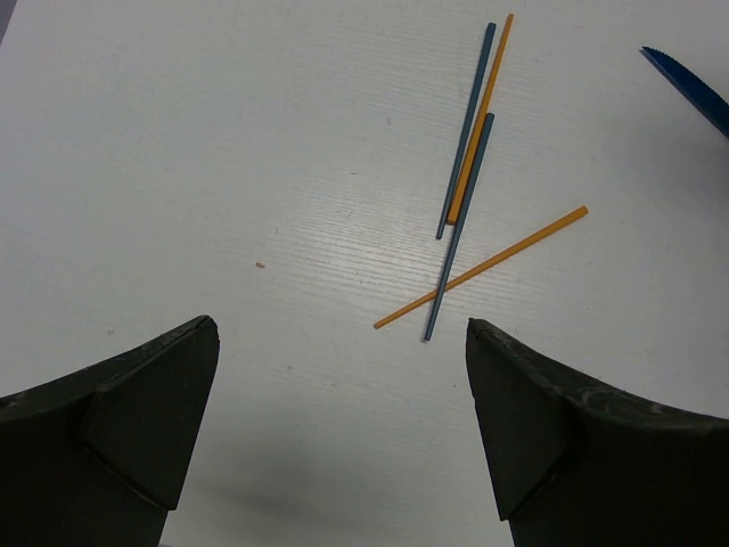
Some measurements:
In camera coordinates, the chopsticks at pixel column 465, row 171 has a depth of 345 mm.
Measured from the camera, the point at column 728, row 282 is 342 mm away.
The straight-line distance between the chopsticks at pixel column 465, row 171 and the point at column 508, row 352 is 261 mm.
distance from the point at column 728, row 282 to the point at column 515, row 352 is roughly 342 mm
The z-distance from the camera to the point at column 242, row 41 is 362 mm.
